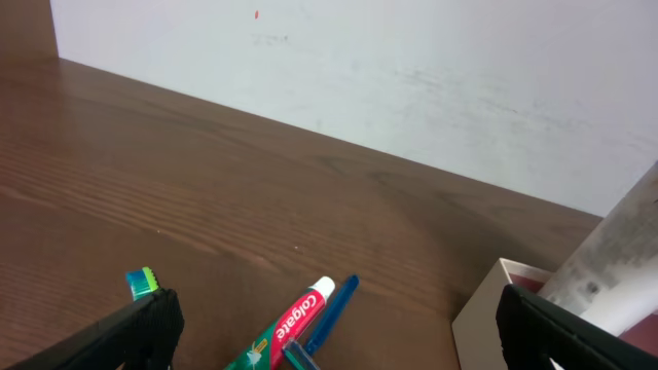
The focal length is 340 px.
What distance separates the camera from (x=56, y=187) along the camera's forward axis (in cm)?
34.1

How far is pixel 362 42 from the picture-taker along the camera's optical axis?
53.7 cm

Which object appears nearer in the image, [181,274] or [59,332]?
[59,332]

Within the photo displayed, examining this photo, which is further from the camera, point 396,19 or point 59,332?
point 396,19

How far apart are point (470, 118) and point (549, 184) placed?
0.207 metres

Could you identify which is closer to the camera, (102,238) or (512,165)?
(102,238)

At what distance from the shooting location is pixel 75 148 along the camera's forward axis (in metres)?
0.403

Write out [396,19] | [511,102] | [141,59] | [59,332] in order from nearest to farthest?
1. [59,332]
2. [396,19]
3. [511,102]
4. [141,59]

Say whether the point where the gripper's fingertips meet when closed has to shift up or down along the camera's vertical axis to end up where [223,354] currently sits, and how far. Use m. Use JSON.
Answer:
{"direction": "down", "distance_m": 0.090}

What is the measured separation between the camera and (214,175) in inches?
16.98

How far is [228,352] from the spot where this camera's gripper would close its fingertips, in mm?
191

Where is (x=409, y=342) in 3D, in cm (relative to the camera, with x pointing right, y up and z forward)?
(6.9, -13.8, 29.3)

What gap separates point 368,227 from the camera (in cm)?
42.1

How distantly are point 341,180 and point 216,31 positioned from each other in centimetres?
33.0

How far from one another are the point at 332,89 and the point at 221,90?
8.03 inches

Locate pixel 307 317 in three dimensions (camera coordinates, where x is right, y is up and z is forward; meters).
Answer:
(-0.019, -0.106, 0.269)

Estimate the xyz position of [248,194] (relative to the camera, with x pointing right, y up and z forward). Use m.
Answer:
(-0.103, -0.011, 0.414)

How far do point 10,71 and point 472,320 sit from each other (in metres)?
0.739

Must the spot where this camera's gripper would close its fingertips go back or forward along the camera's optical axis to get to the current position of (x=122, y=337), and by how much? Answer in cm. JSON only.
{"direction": "back", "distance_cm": 2.5}

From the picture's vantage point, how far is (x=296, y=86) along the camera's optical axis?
0.587m

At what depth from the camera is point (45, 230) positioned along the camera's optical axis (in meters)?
0.295

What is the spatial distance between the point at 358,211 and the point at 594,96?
17.22 inches

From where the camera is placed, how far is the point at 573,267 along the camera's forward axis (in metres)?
0.215

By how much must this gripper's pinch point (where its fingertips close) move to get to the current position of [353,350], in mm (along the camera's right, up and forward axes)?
(19, -102, 178)

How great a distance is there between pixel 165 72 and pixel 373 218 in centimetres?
46.5

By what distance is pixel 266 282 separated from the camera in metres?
0.310

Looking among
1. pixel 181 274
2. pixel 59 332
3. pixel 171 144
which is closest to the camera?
pixel 59 332
